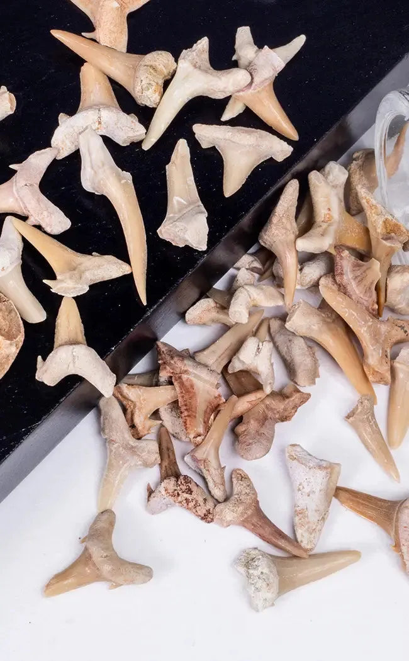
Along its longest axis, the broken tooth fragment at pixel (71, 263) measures 0.020 meters.
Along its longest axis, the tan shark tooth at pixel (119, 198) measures 0.030 meters.
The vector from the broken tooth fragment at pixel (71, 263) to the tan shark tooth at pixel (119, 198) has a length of 0.014 meters.
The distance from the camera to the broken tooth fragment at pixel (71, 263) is 0.198 meters.
